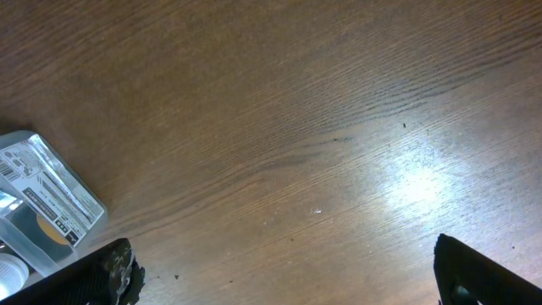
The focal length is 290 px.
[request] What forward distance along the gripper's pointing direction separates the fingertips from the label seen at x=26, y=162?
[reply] 130 millimeters
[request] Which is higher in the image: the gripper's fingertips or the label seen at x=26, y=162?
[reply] the label seen at x=26, y=162
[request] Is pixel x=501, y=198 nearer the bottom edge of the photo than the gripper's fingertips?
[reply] no
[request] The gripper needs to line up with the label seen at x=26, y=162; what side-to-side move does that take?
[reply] 197 millimeters to the left
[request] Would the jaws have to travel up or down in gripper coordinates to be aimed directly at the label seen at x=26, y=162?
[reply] down
